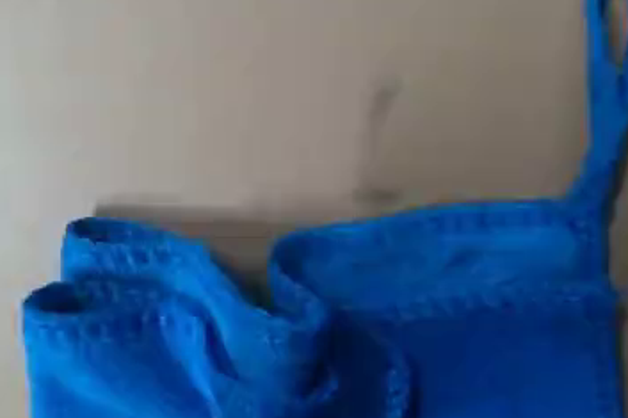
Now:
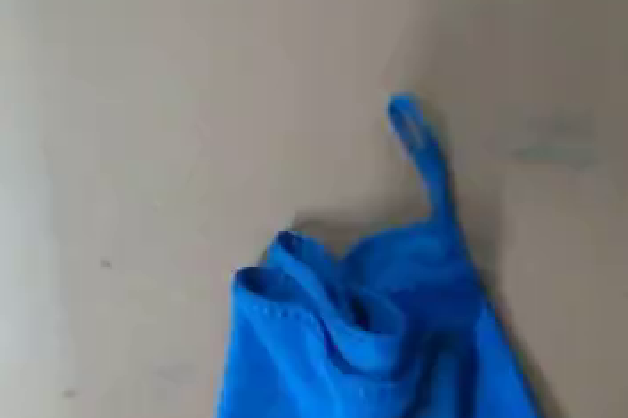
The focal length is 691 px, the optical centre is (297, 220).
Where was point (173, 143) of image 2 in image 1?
out of view
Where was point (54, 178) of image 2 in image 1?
out of view
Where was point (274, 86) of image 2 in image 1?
out of view
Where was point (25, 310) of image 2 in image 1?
out of view
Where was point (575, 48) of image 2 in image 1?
out of view
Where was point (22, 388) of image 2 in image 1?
out of view
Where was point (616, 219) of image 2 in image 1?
out of view
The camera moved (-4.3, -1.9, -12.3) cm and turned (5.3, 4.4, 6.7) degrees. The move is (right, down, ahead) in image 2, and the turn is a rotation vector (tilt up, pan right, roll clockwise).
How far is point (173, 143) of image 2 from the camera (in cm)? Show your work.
In image 1: out of view, so can't triangulate
Depth: about 25.0 cm
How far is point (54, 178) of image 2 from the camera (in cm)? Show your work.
In image 1: out of view, so can't triangulate
Depth: about 25.3 cm
